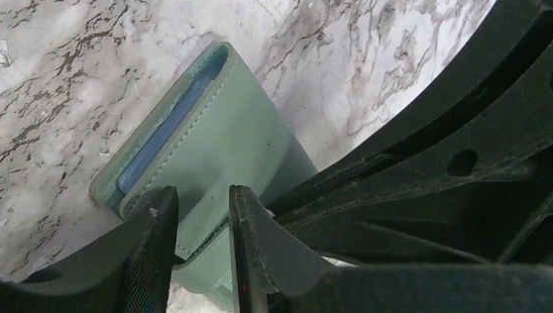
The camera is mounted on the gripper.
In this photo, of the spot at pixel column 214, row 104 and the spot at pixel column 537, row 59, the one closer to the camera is the spot at pixel column 537, row 59.
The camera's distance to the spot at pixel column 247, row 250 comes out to 89 millimeters.
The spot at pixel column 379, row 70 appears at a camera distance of 283 millimeters.
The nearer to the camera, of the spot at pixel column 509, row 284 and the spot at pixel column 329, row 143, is the spot at pixel column 509, row 284.
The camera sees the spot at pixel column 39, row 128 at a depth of 123 millimeters.
